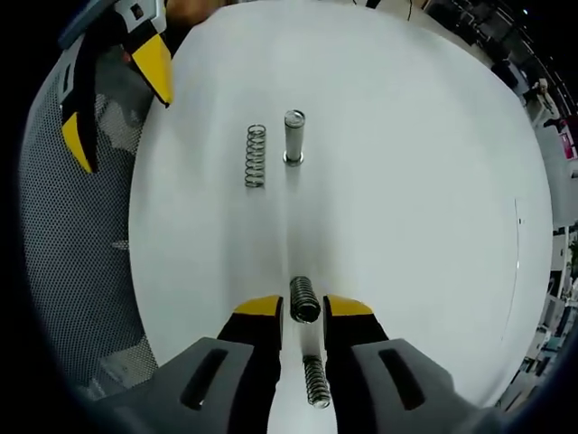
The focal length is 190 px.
What's the z-distance of the point at (340, 237) from the camera?
about 14.7 cm
Work out how far the point at (232, 103) is from the camera's viewpoint.
about 16.0 cm
How far off is the point at (297, 291) from whoever took this picture?
about 12.3 cm
Tell me the distance from the viewpoint to the point at (344, 105).
about 16.3 cm
What is the distance between the camera and the point at (184, 336)?
about 13.0 cm
